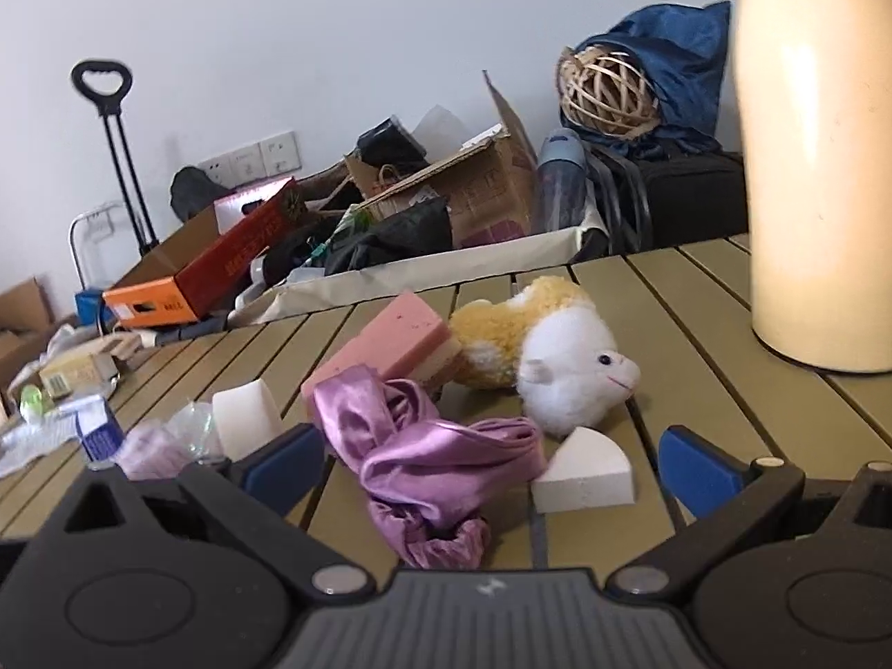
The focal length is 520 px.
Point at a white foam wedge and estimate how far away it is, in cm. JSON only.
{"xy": [581, 473], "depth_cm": 21.2}
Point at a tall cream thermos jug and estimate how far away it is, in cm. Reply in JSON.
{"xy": [843, 142], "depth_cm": 21.3}
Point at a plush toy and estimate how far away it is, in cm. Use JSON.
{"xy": [560, 355], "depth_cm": 25.9}
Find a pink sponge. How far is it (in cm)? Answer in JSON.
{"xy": [395, 345], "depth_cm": 29.3}
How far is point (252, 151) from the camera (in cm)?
105.2
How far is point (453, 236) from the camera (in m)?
0.702
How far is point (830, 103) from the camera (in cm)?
21.0
